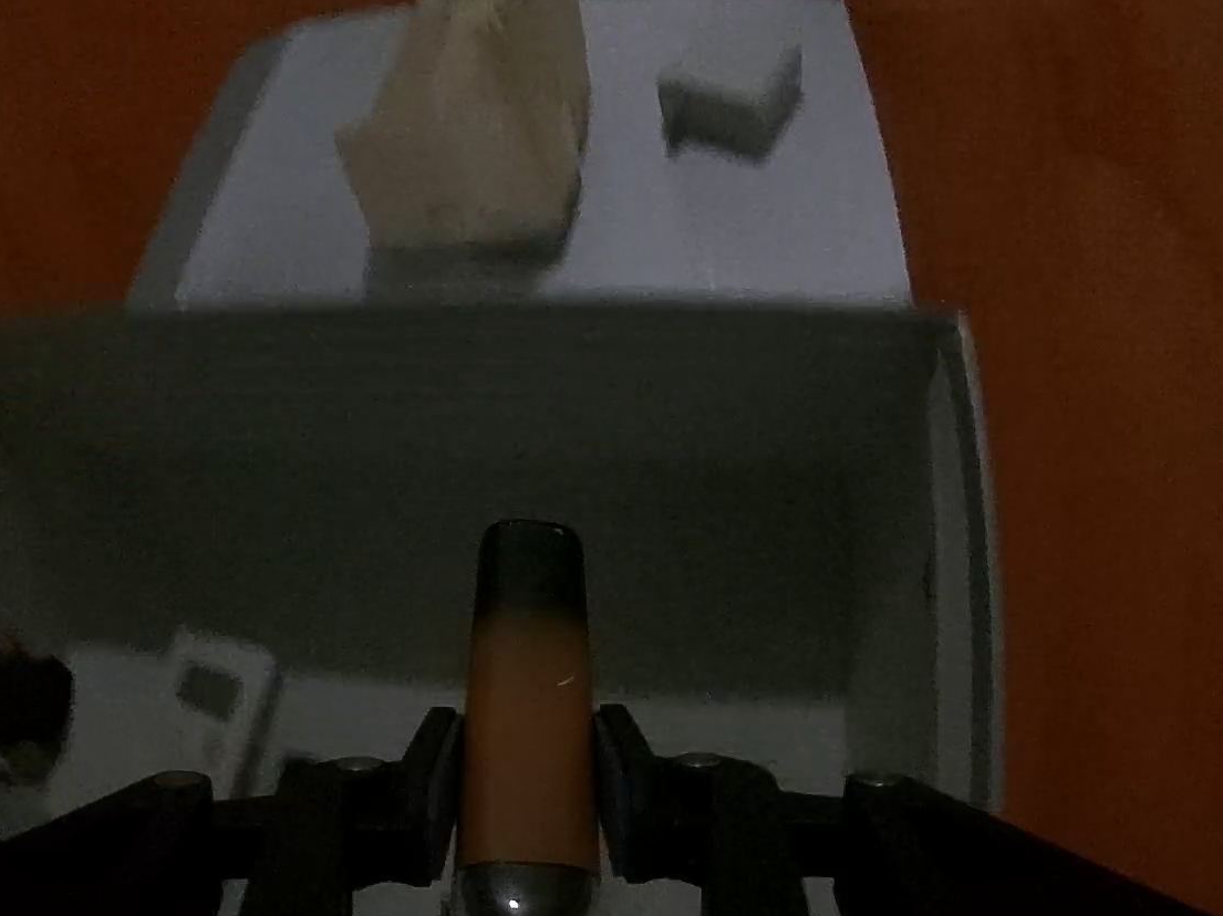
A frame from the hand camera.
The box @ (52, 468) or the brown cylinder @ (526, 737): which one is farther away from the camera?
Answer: Probably the box.
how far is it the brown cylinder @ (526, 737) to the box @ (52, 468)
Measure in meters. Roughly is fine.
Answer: My estimate is 0.31 m.
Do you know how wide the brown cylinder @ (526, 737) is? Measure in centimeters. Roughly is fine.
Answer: My estimate is 2 cm.
